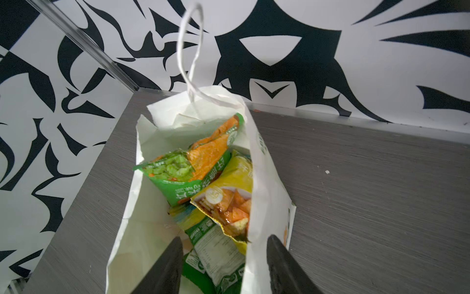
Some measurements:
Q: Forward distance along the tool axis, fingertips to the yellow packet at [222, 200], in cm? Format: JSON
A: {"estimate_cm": 8.1}
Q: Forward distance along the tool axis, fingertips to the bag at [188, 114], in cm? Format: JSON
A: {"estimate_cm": 15.1}
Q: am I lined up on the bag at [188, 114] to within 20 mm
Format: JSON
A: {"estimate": false}
